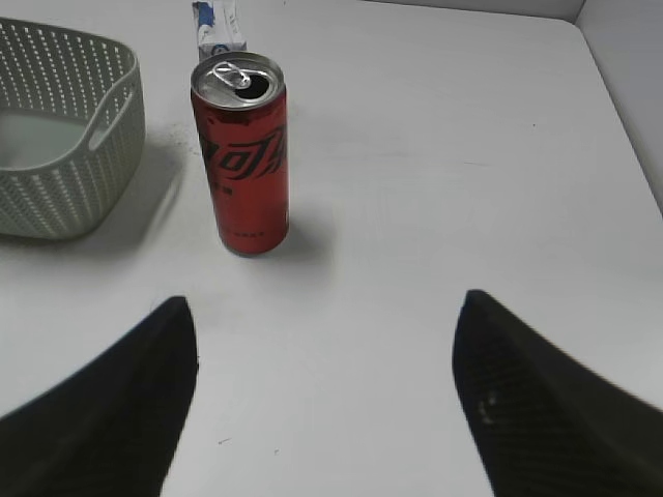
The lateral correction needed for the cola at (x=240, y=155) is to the left.
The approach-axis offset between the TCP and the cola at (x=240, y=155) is 0.188 metres.
